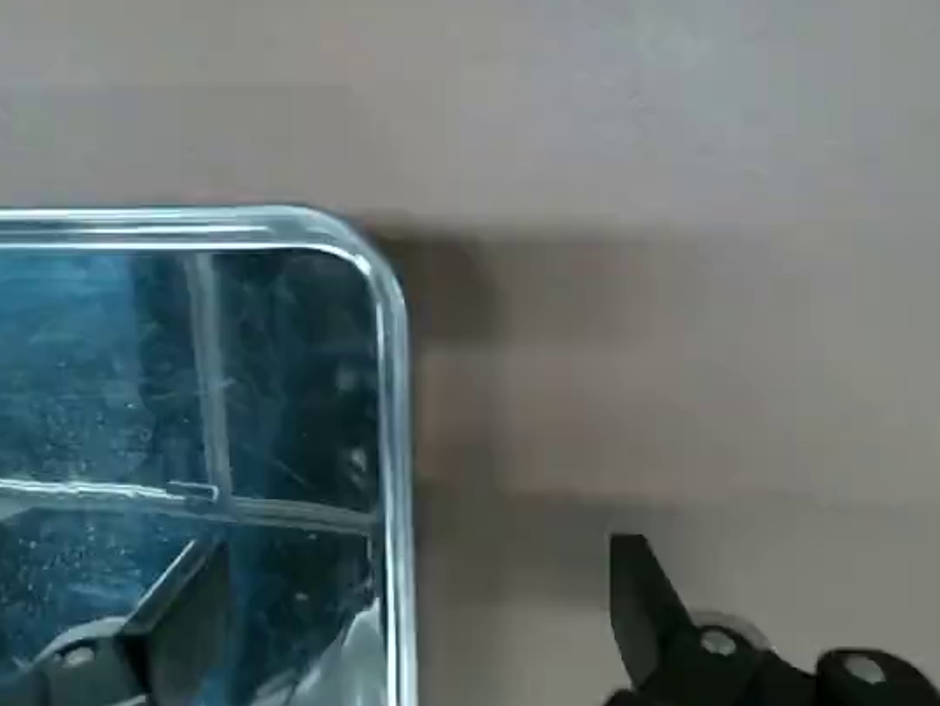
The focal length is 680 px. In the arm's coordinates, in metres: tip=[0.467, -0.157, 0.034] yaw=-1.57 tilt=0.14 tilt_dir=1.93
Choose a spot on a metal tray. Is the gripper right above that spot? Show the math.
Metal tray: pixel (135, 382)
Going straight down, the gripper lands at: (445, 489)
Offset right in the picture ≈ -0.087 m
Offset up in the picture ≈ 0.028 m
Picture right, in the arm's axes = (cos(yaw), sin(yaw)) = (cos(-1.57), sin(-1.57)) = (0.001, -1.000)
Picture up, in the arm's axes = (-sin(yaw), cos(yaw)) = (1.000, 0.001)
Move = offset right · picture right + offset up · picture up = -0.087 · (0.001, -1.000) + 0.028 · (1.000, 0.001) = (0.028, 0.087) m
Goal = tip + move = (0.467, -0.157) + (0.028, 0.087) = (0.495, -0.070) m
Length of the move = √(0.028² + 0.087²) = 0.091 m
Lined up (within 0.02 m)? 0.091 ≥ 0.02, so no
